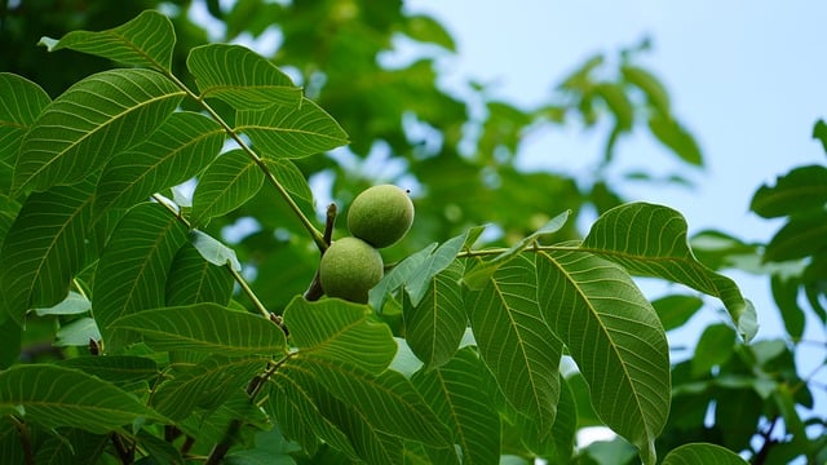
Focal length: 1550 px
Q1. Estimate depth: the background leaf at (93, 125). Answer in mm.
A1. The camera is 981 mm from the background leaf at (93, 125).

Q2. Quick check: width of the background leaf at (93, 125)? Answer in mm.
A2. Best guess: 50 mm.

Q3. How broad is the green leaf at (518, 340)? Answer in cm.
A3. 4.8 cm wide.

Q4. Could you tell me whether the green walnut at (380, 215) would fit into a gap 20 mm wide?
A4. no

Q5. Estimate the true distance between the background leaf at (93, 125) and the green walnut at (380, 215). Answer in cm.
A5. Around 19.3 cm, point to point.

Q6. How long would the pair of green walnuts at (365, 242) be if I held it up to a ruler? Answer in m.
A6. It measures roughly 0.083 m.

